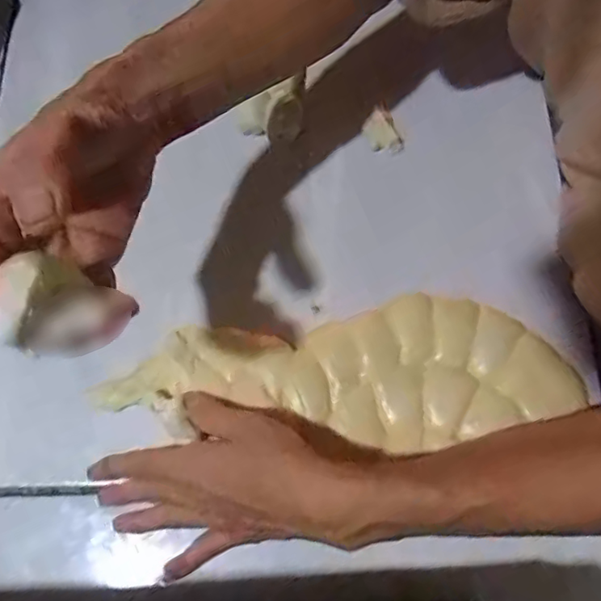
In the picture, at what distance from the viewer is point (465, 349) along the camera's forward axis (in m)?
0.417

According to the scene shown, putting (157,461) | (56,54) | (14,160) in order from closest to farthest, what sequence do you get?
(14,160) → (157,461) → (56,54)

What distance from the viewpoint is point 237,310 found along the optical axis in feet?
1.463

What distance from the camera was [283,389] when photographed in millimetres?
406

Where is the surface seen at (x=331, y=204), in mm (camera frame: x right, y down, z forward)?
(26, -81, 478)

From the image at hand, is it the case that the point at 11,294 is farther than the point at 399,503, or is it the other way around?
the point at 399,503

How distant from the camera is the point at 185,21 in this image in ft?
1.089

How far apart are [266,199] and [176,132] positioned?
0.154 m

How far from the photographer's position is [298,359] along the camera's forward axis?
16.51 inches

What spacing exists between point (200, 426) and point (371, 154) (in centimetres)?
27.0

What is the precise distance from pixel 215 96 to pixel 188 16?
1.90 inches

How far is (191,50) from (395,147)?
0.215 m

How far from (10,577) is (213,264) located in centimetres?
26.6

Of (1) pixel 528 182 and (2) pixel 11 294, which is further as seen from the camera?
(1) pixel 528 182

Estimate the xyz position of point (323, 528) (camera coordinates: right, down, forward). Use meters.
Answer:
(0.013, 0.126, 0.312)

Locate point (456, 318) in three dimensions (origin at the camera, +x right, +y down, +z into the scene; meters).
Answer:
(0.118, 0.014, 0.427)

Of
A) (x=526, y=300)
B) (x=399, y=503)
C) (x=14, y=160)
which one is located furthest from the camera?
(x=526, y=300)

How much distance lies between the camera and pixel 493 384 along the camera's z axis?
1.326ft

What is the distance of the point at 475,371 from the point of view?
0.411m

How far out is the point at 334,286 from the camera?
1.506 ft

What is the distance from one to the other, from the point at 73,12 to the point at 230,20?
305 mm

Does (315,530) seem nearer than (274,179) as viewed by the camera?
Yes

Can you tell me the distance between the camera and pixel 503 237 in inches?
18.40
